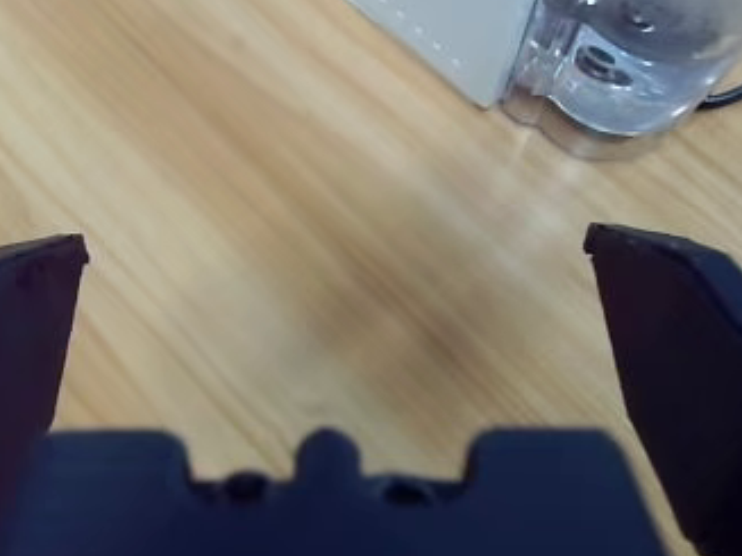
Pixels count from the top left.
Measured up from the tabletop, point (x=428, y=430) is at 0 millimeters.
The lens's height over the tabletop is 285 millimeters.
